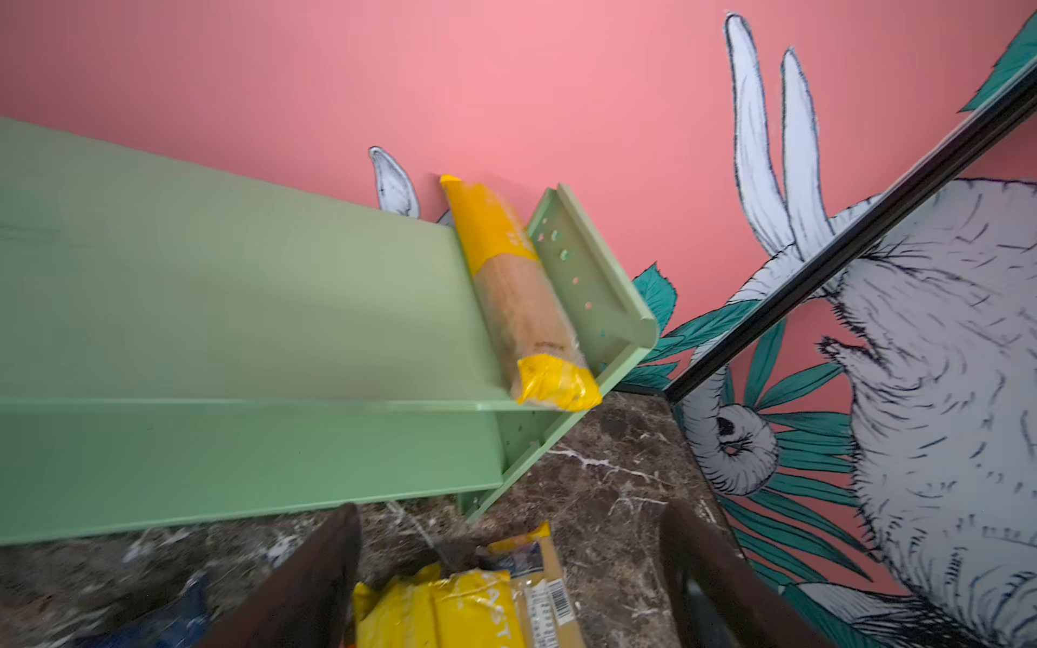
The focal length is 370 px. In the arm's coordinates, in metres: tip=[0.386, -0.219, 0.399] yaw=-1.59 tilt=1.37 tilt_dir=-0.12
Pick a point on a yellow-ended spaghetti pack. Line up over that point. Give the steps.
Yellow-ended spaghetti pack: at (549, 374)
Going straight down, the gripper lands at: (398, 626)
Error right in the image ≈ 0.066 m
Error up in the image ≈ 0.124 m
Image right, in the arm's axes = (cos(yaw), sin(yaw)) = (cos(-1.59), sin(-1.59)) = (-0.019, -1.000)
Image up, in the arm's axes = (-sin(yaw), cos(yaw)) = (1.000, -0.019)
Move = error right · image right + error up · image up = 0.066 · (-0.019, -1.000) + 0.124 · (1.000, -0.019) = (0.123, -0.068) m
Target = tip + move = (0.386, -0.219) + (0.123, -0.068) = (0.509, -0.287) m
Distance to move = √(0.123² + (-0.068)²) = 0.141 m
Lined up before the move (within 0.02 m)? 0.141 ≥ 0.02, so no
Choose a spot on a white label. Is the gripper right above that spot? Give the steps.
White label: at (538, 599)
Going straight down, the gripper lands at: (398, 626)
Error right in the image ≈ 0.194 m
Error up in the image ≈ 0.078 m
Image right, in the arm's axes = (cos(yaw), sin(yaw)) = (cos(-1.59), sin(-1.59)) = (-0.019, -1.000)
Image up, in the arm's axes = (-sin(yaw), cos(yaw)) = (1.000, -0.019)
Move = error right · image right + error up · image up = 0.194 · (-0.019, -1.000) + 0.078 · (1.000, -0.019) = (0.074, -0.195) m
Target = tip + move = (0.386, -0.219) + (0.074, -0.195) = (0.460, -0.414) m
Distance to move = √(0.074² + (-0.195)²) = 0.209 m
Lined up (within 0.02 m)? 0.209 ≥ 0.02, so no
